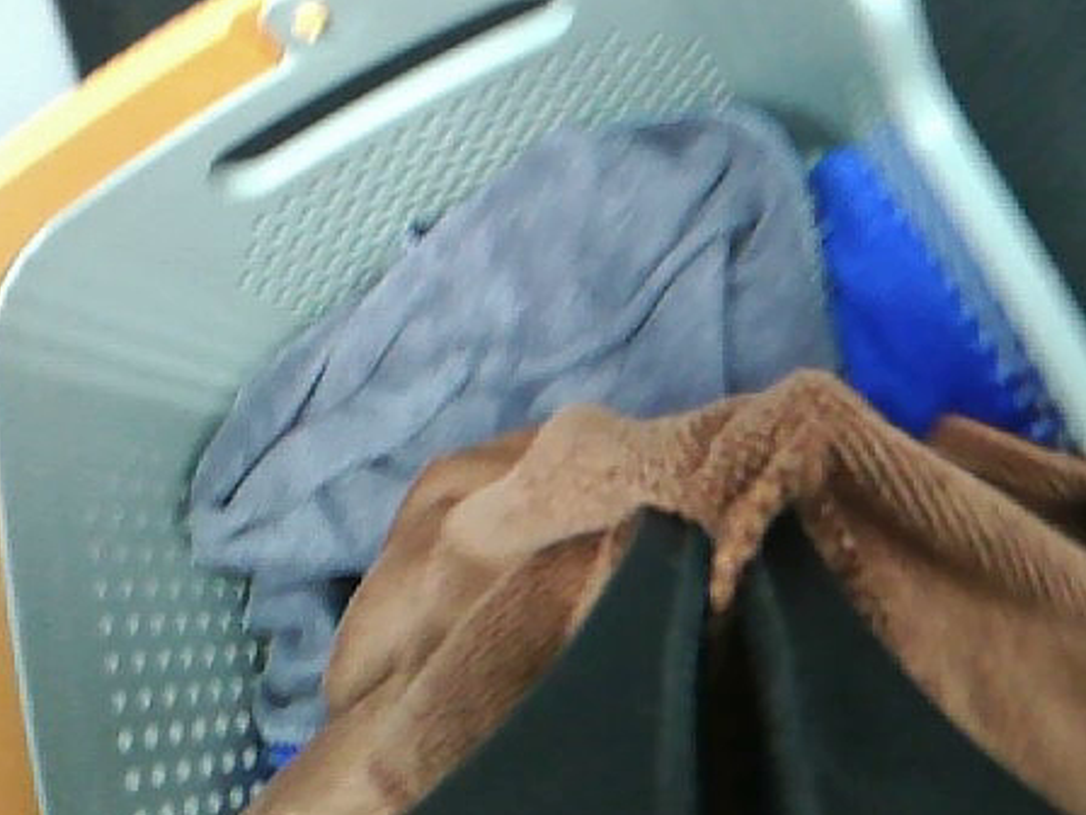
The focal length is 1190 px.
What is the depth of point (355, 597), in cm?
36.2
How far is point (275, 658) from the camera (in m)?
0.379
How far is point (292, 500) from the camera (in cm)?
38.9
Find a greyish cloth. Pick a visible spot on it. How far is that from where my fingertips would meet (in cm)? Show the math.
Where the fingertips would meet: pixel (711, 586), depth ~ 12.1 cm
Greyish cloth: pixel (549, 304), depth ~ 40.8 cm
Forward = object depth - fingertip depth = 40.8 - 12.1 = 28.7 cm
Right of the fingertips ~ -5.6 cm
Down from the fingertips ~ -2.1 cm
Distance = sqrt(forward**2 + right**2 + down**2) = sqrt(28.7**2 + (-5.6)**2 + (-2.1)**2) = 29.3 cm
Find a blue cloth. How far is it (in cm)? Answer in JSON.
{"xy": [886, 289], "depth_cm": 39.0}
